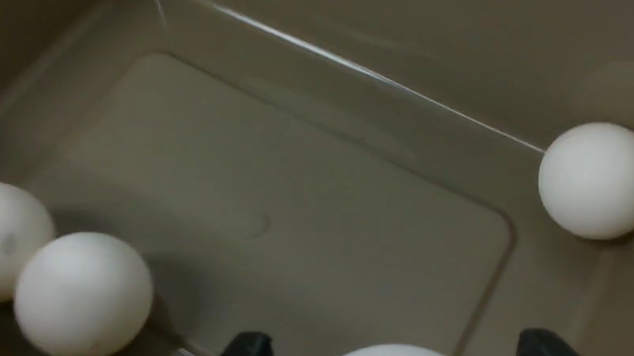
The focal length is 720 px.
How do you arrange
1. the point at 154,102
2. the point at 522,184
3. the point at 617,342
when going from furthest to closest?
the point at 154,102
the point at 522,184
the point at 617,342

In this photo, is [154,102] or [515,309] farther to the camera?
[154,102]

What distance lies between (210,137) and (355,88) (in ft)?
0.21

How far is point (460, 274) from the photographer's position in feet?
0.85

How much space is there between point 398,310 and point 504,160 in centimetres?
7.9

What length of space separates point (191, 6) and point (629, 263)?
0.22m

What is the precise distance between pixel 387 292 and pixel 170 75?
138 millimetres

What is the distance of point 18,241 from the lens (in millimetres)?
239

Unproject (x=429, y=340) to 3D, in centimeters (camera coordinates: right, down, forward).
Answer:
(3.9, 5.6, 24.4)

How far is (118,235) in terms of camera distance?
0.27 m

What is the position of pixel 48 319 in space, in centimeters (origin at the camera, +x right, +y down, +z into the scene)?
(-8.1, 4.3, 22.4)

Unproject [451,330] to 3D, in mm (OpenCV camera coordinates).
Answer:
(47, 53, 246)

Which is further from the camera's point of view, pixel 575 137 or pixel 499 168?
pixel 499 168

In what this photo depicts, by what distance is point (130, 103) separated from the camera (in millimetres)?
310

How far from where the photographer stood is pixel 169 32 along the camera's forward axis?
0.33 meters

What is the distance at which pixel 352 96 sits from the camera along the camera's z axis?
0.31 metres

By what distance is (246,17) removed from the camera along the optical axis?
33.3cm

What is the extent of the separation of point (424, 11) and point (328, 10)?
0.05 meters

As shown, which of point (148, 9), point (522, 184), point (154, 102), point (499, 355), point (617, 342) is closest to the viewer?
point (617, 342)

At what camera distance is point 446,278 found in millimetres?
257

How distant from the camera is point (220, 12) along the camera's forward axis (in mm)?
337

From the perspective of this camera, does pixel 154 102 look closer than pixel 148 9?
Yes

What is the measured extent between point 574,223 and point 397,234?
64 mm
